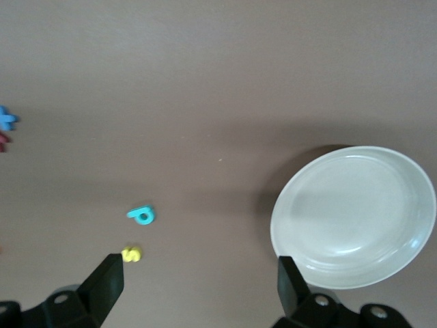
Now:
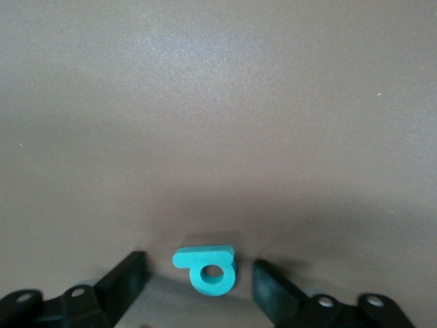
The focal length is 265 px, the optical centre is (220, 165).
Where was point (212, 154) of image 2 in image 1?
[128, 173]
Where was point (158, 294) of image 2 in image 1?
[127, 229]
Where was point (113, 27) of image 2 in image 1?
[72, 133]
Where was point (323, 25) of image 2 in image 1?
[152, 116]
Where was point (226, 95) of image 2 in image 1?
[125, 150]
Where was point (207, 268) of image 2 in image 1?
[141, 215]
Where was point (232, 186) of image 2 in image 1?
[140, 183]
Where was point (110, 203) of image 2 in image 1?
[96, 201]
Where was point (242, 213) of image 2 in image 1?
[147, 192]
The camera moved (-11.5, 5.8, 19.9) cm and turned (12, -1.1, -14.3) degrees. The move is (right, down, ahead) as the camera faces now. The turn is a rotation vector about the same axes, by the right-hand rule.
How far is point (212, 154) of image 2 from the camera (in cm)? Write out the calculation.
Same point in image 1: (128, 173)
Lens distortion: small
Corrected for the turn = (128, 173) rotated by (-12, 1.1, 14.3) degrees = (126, 206)
Disparity in x = 126 - 212 = -86 px
Pixels from centre = 126 - 220 = -94 px
Depth = (focal length * move right - pixels from centre * move ahead) / disparity = (265 * (-11.5) - (-94) * 19.9) / (-86) = (-3047.5 - (-1870.6)) / (-86) = -1176.9 / (-86) = 13.7 cm
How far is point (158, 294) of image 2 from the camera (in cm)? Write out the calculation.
Same point in image 1: (127, 229)
Lens distortion: small
Corrected for the turn = (127, 229) rotated by (-12, 1.1, 14.3) degrees = (106, 264)
Disparity in x = 106 - 158 = -52 px
Pixels from centre = 106 - 220 = -114 px
Depth = (focal length * move right - pixels from centre * move ahead) / disparity = (265 * (-11.5) - (-114) * 19.9) / (-52) = (-3047.5 - (-2268.6)) / (-52) = -778.9 / (-52) = 15.0 cm
